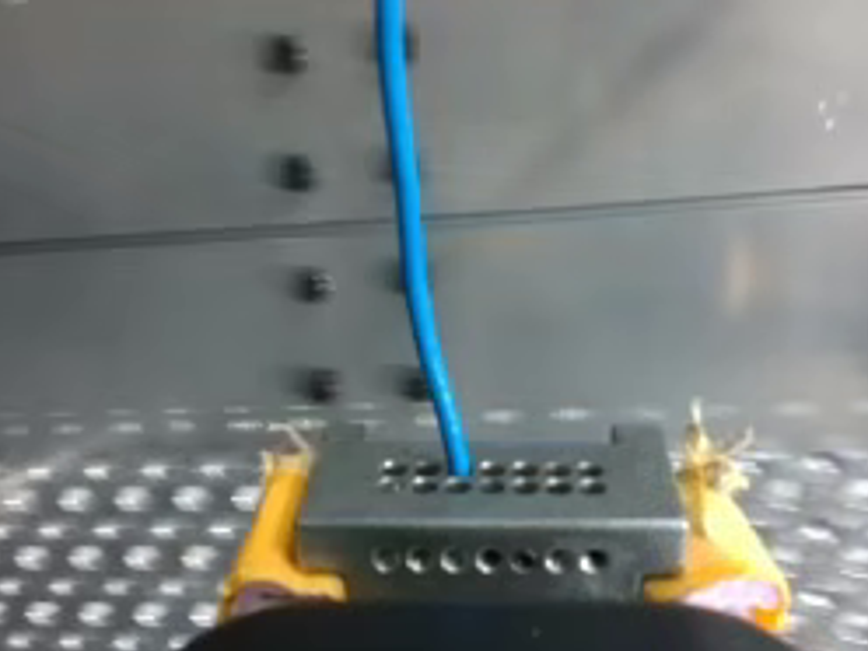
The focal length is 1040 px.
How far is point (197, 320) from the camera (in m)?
0.31
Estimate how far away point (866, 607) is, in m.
0.30
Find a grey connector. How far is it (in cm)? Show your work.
Position in the image: (484, 509)
Edges: (302, 514), (683, 510)
Size in the image = sqrt((683 - 302)**2 + (514 - 510)**2) = 381 px
Actual size ~ 4.3 cm
Depth = focal length * actual size / size in the image = 1040 * 4.3 / 381 = 11.7 cm
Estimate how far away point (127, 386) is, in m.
0.33
